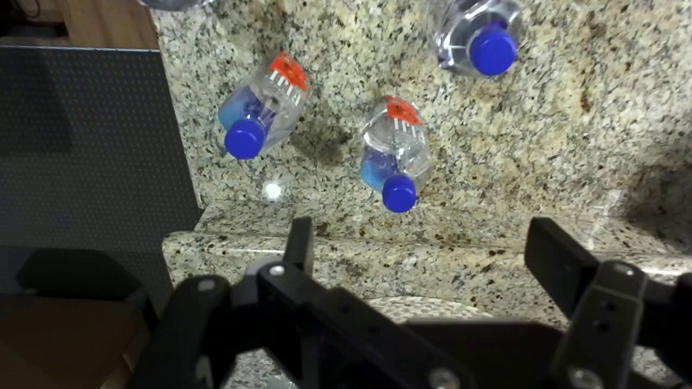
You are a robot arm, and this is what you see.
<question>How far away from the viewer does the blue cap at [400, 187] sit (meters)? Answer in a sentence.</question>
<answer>The z-distance from the camera to the blue cap at [400, 187] is 0.350 m.</answer>
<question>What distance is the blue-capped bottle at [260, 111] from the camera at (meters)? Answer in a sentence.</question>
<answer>Seen from the camera, the blue-capped bottle at [260, 111] lies at a depth of 0.351 m.</answer>
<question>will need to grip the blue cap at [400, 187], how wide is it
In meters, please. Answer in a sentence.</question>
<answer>The real-world width of the blue cap at [400, 187] is close to 0.029 m.</answer>
